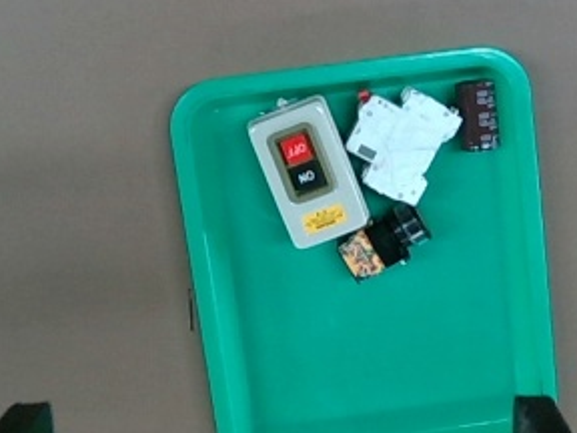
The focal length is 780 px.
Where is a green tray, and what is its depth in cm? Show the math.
Position in the image: (351, 383)
Edge pixels: (194, 295), (544, 250)
Size in the image = sqrt((544 - 194)^2 + (295 - 250)^2) = 353 px
Actual size: about 26.4 cm
Distance from the camera = focal length * actual size / size in the image = 780 * 26.4 / 353 = 58.3 cm
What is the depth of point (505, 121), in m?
0.577
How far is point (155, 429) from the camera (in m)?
0.624
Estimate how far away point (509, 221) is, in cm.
59.9
